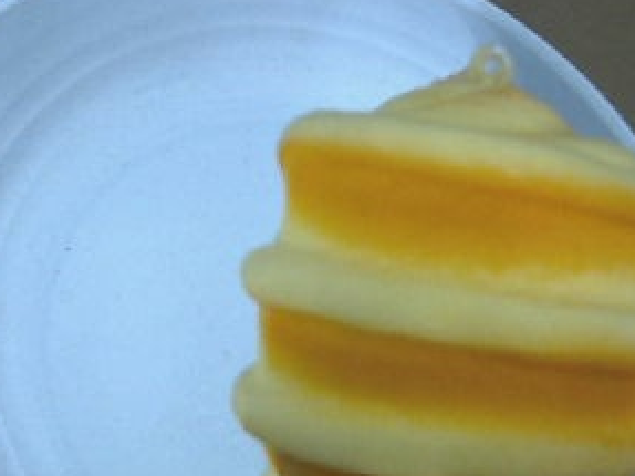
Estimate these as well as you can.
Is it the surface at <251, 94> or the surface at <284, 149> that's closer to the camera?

The surface at <284, 149>

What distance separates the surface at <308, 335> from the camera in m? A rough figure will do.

Approximately 0.13 m

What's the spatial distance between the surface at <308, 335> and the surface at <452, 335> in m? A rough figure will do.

Approximately 0.02 m

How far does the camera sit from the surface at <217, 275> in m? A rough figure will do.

Approximately 0.24 m

